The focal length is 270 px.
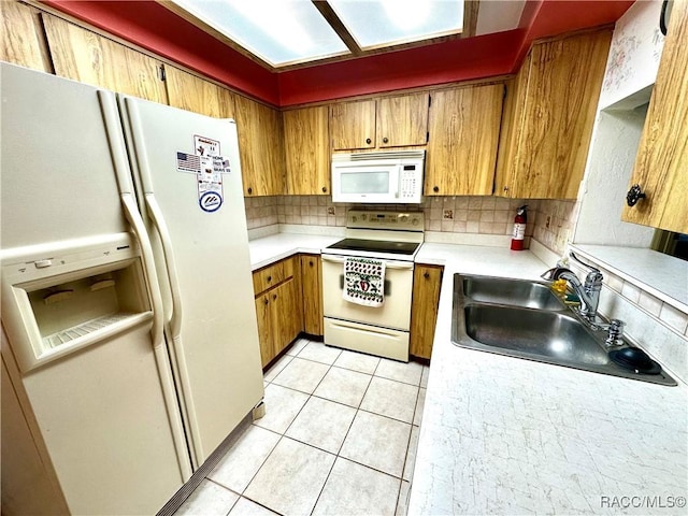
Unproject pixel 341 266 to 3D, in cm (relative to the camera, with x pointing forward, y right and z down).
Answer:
(214, -2, 6)

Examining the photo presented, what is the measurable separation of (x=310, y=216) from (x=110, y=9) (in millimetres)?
1864

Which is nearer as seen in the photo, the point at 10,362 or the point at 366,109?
the point at 10,362

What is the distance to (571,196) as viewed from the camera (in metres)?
1.45

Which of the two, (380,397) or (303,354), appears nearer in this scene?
(380,397)

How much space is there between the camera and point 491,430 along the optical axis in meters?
0.58

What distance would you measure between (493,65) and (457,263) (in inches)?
51.5

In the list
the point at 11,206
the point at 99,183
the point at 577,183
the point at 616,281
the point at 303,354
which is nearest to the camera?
the point at 11,206

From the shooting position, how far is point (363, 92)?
2.08m

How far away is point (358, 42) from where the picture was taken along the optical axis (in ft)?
5.55

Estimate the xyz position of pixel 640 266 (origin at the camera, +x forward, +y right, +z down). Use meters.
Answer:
(1.04, 1.14, 0.03)

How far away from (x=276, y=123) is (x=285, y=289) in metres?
1.45

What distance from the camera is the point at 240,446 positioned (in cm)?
147

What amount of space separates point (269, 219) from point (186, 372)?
1.91 m

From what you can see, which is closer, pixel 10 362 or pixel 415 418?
pixel 10 362

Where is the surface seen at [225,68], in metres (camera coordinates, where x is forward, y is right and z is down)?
(1.81, -0.80, -1.27)

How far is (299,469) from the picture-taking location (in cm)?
135

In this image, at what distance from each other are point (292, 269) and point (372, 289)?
0.69m

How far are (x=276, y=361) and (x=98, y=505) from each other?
1344mm

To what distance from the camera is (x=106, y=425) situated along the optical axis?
0.86 m

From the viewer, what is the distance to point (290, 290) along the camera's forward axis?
223cm

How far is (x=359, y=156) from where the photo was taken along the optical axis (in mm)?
2146

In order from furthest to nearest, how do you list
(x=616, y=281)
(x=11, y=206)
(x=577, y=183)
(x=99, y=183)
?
(x=577, y=183), (x=616, y=281), (x=99, y=183), (x=11, y=206)
